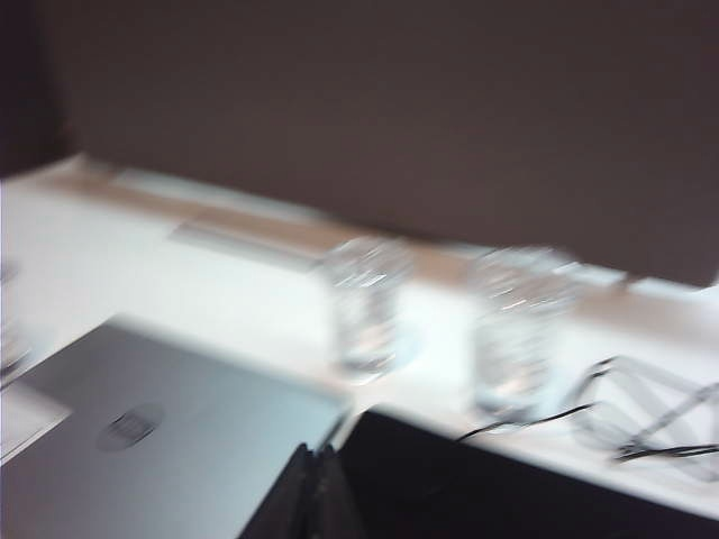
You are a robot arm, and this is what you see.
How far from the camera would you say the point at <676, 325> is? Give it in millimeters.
621 mm.
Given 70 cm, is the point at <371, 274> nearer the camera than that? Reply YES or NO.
YES.
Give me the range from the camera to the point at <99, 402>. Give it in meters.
0.484 m.
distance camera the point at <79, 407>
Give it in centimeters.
48.0 cm.
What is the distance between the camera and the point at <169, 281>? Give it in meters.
0.722 m.
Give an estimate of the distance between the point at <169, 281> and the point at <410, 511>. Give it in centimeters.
48.2 cm.
